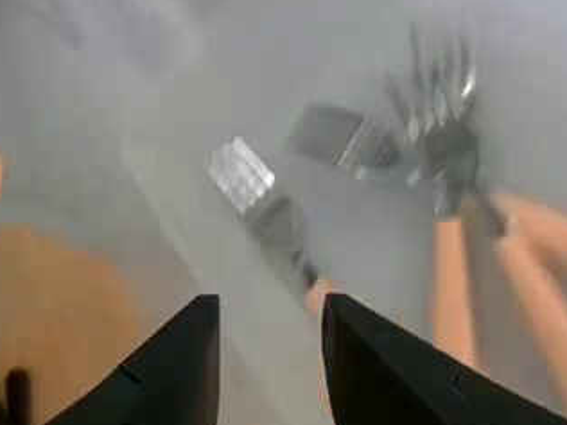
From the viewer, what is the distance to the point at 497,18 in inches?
10.44

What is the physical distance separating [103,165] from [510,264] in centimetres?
24.3

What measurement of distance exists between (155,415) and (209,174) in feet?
0.861

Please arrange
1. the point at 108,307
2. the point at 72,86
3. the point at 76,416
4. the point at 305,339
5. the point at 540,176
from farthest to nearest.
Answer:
the point at 72,86 → the point at 108,307 → the point at 305,339 → the point at 540,176 → the point at 76,416

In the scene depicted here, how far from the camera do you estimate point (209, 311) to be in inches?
3.77

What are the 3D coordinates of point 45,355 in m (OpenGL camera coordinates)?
(-0.143, -0.086, -0.339)

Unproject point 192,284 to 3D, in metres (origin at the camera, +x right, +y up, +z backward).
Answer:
(-0.048, -0.038, -0.305)

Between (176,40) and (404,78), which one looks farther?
(176,40)

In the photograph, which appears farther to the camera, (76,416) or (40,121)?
(40,121)

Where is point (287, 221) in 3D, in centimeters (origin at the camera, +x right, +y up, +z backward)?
(0.1, -0.4, -28.8)

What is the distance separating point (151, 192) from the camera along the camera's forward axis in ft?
1.098

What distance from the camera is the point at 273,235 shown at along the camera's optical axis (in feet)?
0.951

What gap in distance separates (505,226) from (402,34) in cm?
10.8

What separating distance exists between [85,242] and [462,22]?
24.0 centimetres

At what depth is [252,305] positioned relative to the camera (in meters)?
0.286

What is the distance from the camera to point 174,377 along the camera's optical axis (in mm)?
70

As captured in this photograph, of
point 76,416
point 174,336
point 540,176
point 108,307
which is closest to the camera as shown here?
point 76,416

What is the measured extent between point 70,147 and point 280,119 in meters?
0.158

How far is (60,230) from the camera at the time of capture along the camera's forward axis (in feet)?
1.196

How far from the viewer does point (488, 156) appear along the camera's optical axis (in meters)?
0.252

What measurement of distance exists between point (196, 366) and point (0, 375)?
0.334 metres

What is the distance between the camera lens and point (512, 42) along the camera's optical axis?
260 mm

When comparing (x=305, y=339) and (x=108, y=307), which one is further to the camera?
(x=108, y=307)
